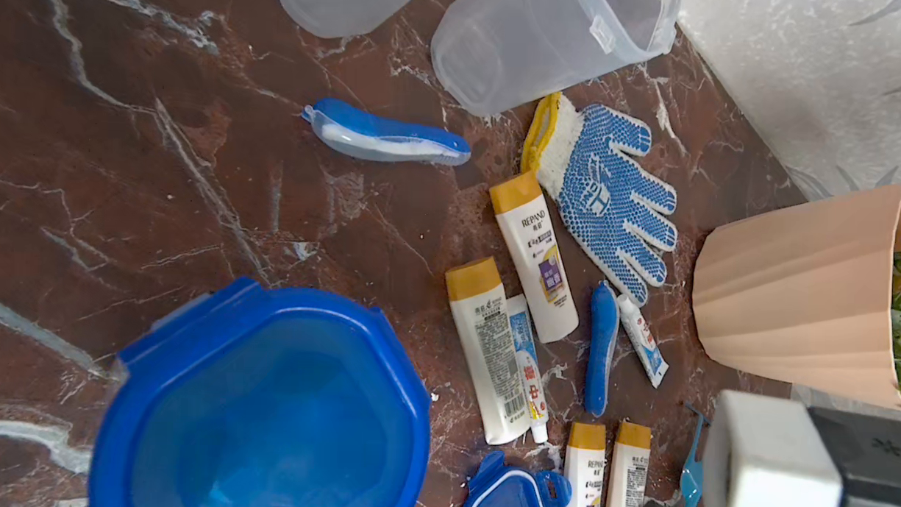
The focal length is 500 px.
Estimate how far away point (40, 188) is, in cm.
20.7
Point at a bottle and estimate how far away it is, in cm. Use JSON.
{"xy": [519, 204], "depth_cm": 35.3}
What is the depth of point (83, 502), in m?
0.216
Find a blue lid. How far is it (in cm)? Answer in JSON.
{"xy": [510, 502], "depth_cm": 37.3}
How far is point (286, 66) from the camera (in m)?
0.271
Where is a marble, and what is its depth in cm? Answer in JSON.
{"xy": [63, 158], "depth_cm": 21.2}
